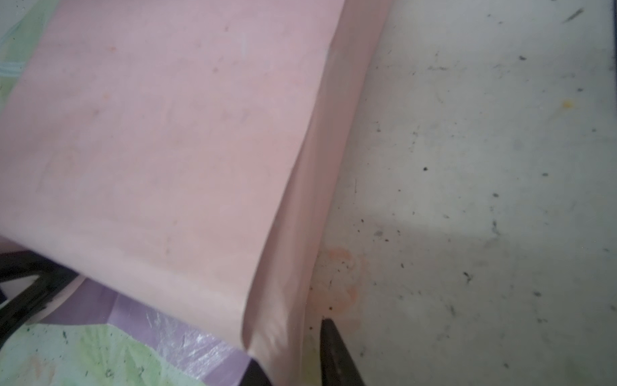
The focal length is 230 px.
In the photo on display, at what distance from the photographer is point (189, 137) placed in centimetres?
6.6

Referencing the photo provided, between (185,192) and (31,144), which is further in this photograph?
(31,144)

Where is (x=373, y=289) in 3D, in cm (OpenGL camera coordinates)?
(3.4, -4.8, -11.7)

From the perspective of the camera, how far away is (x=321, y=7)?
0.231ft

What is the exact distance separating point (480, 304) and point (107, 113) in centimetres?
17.1

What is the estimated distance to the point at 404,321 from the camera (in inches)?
4.36

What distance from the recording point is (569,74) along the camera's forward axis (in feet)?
0.408

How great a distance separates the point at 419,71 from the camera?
0.143 meters

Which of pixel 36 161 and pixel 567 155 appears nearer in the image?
pixel 36 161

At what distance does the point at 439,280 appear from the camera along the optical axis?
0.112 m

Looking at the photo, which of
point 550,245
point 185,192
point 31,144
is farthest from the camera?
point 550,245

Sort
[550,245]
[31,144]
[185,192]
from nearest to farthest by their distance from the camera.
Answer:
[185,192] < [31,144] < [550,245]

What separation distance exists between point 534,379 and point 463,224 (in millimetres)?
65

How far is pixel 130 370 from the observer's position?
136 mm

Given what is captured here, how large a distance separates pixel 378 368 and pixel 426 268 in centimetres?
5.1

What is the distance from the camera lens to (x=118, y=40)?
88 mm

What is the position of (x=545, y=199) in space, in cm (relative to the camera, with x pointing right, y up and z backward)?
(11.3, -0.3, -11.2)

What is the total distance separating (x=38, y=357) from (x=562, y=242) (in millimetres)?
333

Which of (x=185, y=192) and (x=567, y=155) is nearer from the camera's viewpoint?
(x=185, y=192)

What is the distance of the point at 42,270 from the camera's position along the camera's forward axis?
100 mm

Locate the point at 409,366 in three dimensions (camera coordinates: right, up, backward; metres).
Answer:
(0.048, -0.077, -0.106)

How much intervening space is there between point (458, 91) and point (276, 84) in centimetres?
12.0

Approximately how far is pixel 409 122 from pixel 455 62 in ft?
0.141
